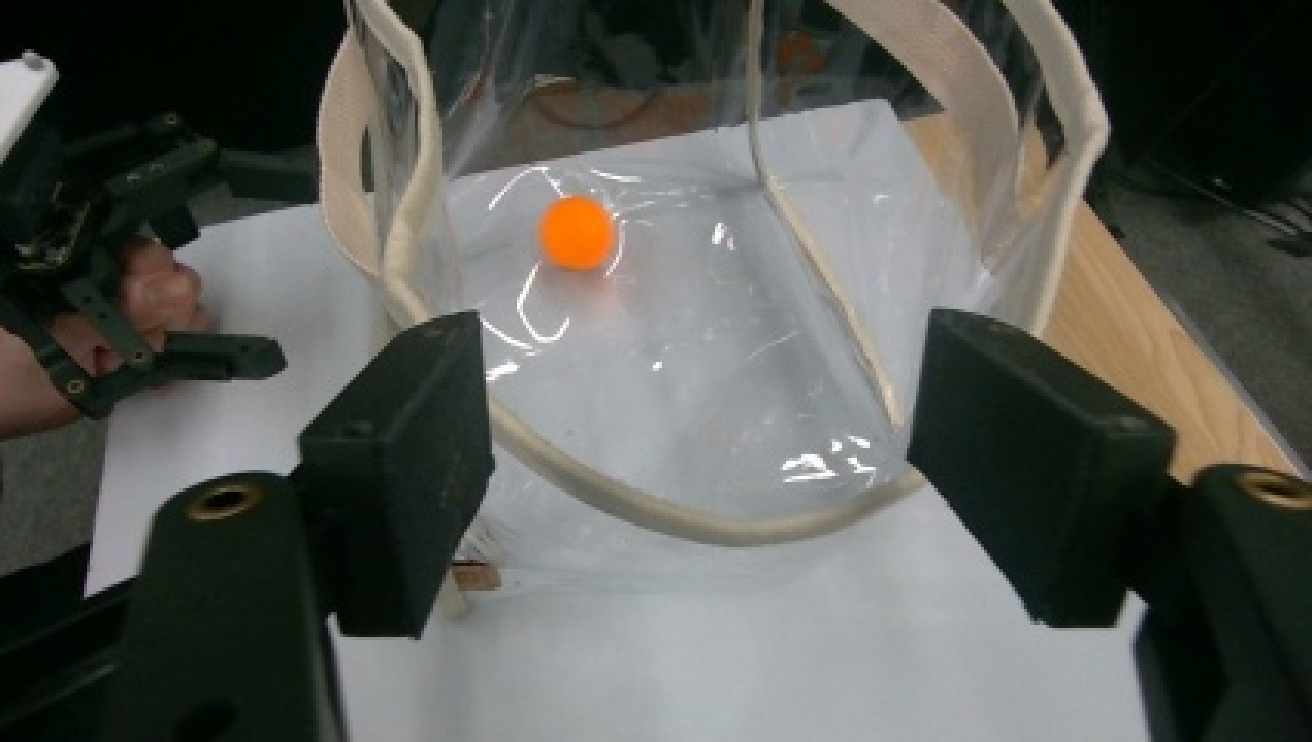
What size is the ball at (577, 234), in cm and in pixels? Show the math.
Physical span ≈ 4.3 cm
Opposite edges: (539, 234), (617, 234)
Span in the image = 617 - 539 = 78 px
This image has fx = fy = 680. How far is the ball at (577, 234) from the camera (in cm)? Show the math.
Depth = focal length × physical span / span in the image = 680 × 4.3 / 78 = 37.5 cm
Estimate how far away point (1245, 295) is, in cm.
122.8
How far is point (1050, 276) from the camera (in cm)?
14.1
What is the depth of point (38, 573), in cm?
43.4
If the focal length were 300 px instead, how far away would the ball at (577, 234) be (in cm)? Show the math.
Depth = focal length × physical span / span in the image = 300 × 4.3 / 78 = 16.5 cm
